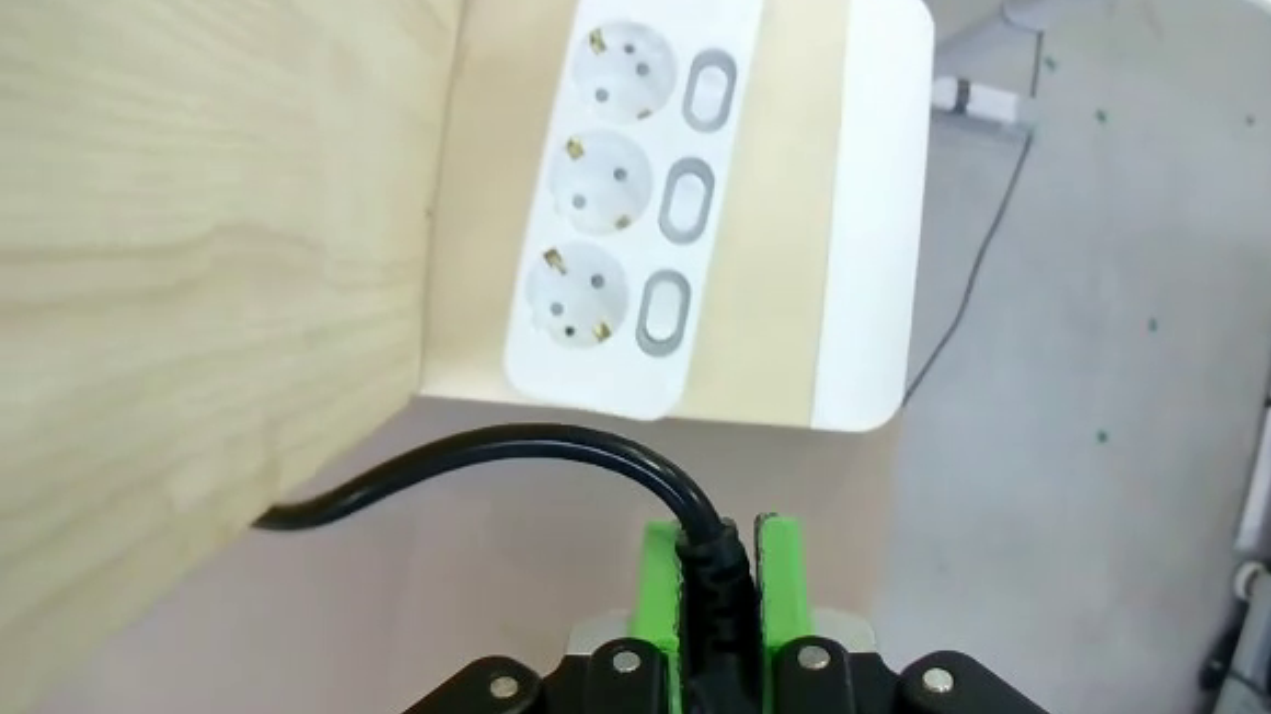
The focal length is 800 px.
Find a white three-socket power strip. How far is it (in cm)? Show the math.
Location: (638, 206)
Edge pixels: (541, 160), (724, 196)
Apparent size = √((724 - 541)² + (196 - 160)²) = 187 px
Actual size ≈ 6.9 cm
Distance from the camera = focal length × actual size / apparent size = 800 × 6.9 / 187 = 29.5 cm
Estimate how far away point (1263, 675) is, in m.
1.332
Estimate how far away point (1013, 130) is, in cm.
133.1
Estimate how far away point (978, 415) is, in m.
1.379
